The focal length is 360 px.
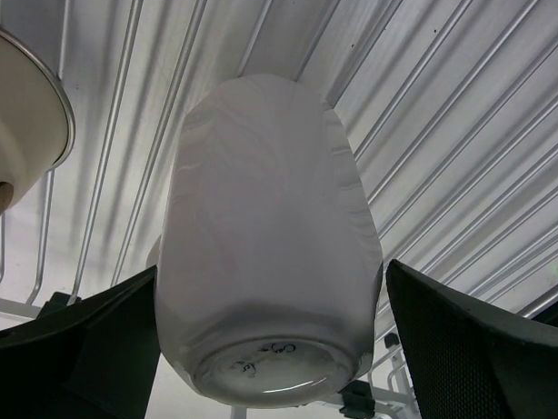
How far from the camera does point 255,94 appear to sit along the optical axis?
157mm

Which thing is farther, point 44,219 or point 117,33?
point 44,219

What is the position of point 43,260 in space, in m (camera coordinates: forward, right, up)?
(0.297, -0.197, -0.043)

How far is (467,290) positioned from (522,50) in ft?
0.706

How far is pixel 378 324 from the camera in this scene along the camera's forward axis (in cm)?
36.3

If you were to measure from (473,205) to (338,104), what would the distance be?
136 mm

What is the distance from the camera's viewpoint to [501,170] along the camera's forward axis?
0.804ft

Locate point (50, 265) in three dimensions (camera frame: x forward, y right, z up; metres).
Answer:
(0.301, -0.194, -0.048)

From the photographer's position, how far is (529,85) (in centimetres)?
20.8

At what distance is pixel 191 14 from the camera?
0.184 m

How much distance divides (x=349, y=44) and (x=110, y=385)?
7.43 inches

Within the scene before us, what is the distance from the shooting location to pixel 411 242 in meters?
0.288

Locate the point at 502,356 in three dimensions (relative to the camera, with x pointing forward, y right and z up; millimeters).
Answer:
(71, 45, -30)

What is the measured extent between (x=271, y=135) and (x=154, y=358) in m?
0.092

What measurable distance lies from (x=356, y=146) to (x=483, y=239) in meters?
0.144

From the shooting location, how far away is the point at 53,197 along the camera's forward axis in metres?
0.256

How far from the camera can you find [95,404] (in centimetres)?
9.0

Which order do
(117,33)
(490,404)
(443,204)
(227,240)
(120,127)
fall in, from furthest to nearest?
1. (443,204)
2. (120,127)
3. (117,33)
4. (227,240)
5. (490,404)

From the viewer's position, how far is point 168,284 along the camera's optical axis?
105 mm

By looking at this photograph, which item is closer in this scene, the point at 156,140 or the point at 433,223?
the point at 156,140

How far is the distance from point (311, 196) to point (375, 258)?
3.1 cm

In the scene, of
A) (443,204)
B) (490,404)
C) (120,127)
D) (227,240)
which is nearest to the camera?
(490,404)

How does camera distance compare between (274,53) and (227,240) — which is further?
(274,53)
